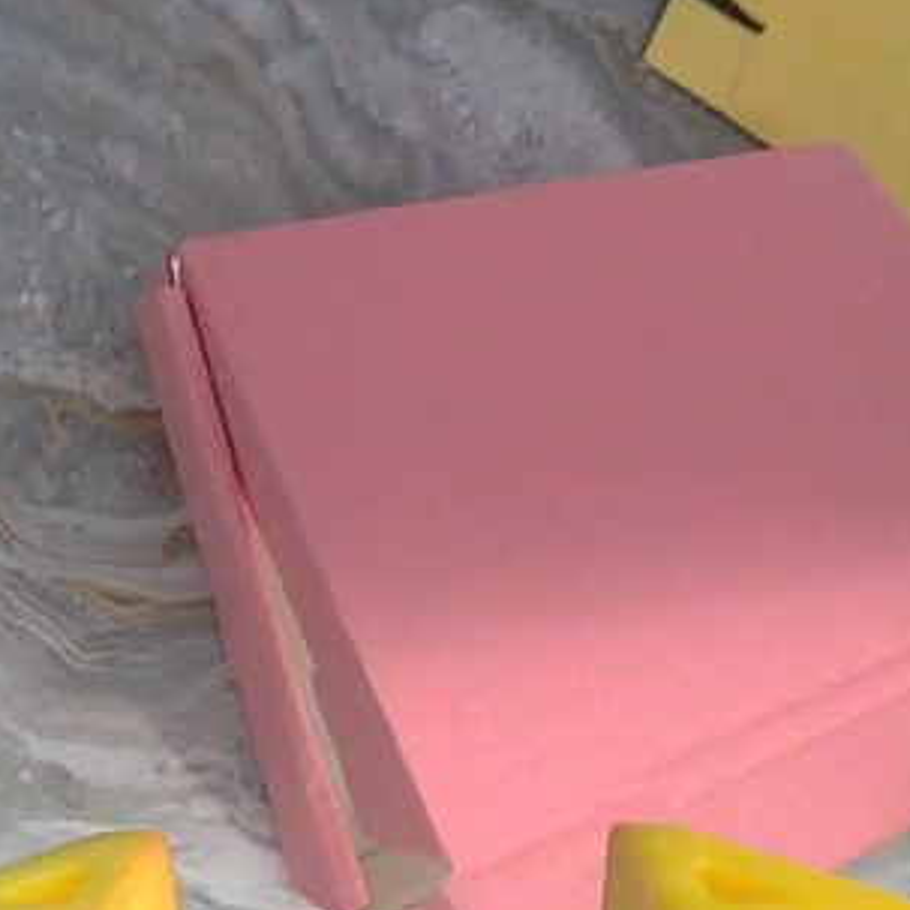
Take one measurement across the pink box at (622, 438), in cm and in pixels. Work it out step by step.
True size ≈ 15.0 cm
Endpoints: (486, 195), (857, 855)
Size in the image = √((857 − 486)² + (855 − 195)²) = 757 px
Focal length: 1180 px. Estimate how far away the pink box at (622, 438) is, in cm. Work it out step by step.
Depth = focal length × true size / size in the image = 1180 × 15.0 / 757 = 23.4 cm
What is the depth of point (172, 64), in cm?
27.1
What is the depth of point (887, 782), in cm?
20.2
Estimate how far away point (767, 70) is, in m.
0.341
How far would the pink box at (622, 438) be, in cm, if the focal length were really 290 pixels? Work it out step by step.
Depth = focal length × true size / size in the image = 290 × 15.0 / 757 = 5.7 cm
